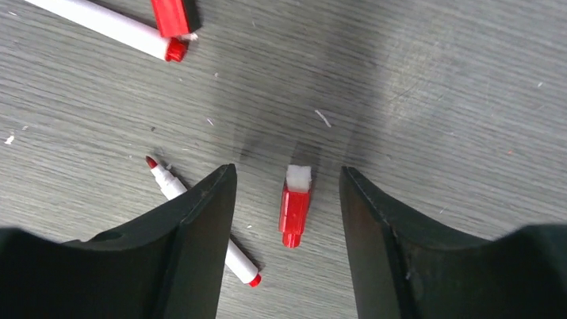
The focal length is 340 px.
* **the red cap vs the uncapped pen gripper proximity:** red cap
